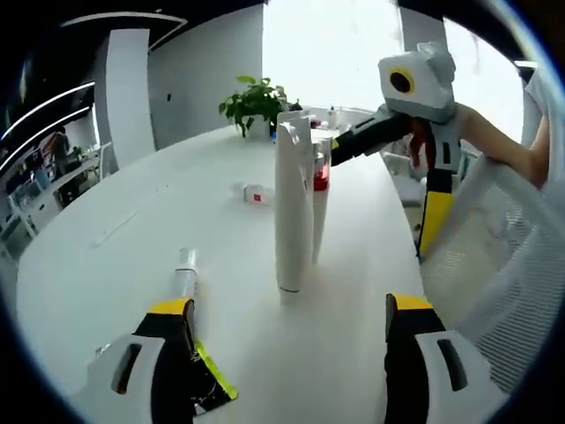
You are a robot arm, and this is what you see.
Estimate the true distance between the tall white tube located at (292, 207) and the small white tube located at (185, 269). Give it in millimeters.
approx 165 mm
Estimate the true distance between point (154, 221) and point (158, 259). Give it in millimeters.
approx 121 mm
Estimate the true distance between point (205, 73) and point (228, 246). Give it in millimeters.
approx 2920 mm
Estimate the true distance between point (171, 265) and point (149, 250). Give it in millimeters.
approx 68 mm
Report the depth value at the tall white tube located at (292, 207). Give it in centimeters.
It's about 11.7 cm away.
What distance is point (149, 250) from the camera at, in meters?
I'd estimate 0.257 m.
